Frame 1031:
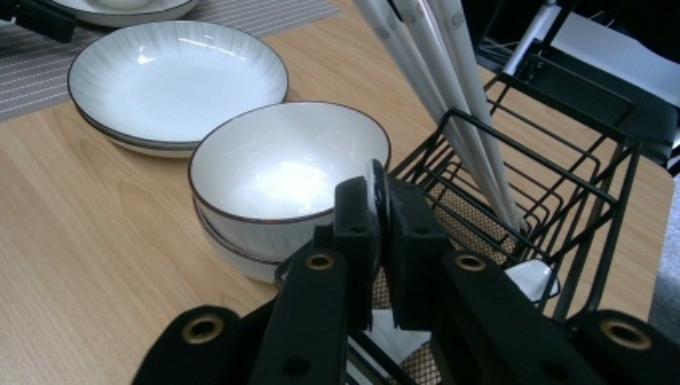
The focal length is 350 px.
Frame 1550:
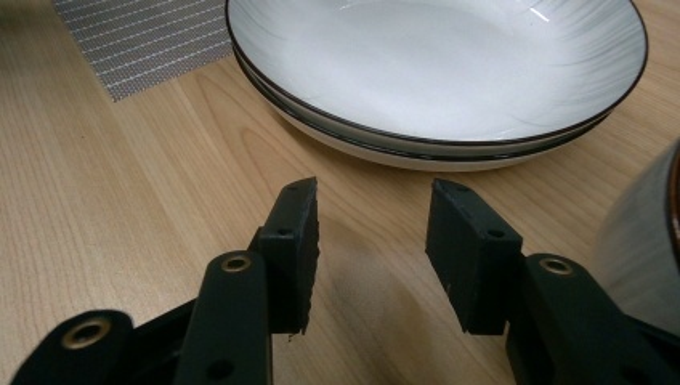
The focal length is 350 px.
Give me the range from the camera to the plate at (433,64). Looks like 0.179 m.
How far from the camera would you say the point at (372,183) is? Somewhere near 0.147 m.
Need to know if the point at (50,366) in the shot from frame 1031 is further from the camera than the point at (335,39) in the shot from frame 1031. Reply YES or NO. NO
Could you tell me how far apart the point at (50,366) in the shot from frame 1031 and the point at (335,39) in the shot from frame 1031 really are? Close to 0.450 m.
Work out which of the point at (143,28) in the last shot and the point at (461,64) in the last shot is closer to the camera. I'd say the point at (461,64) in the last shot.
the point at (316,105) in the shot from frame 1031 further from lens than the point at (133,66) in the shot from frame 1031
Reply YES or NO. NO
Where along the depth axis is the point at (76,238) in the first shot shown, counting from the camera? Roughly 0.237 m.
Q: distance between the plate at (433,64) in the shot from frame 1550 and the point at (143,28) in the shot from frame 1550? Close to 0.174 m.
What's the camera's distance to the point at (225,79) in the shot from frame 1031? 0.358 m.
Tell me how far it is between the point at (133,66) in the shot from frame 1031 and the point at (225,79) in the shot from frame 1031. Estimated: 0.084 m.
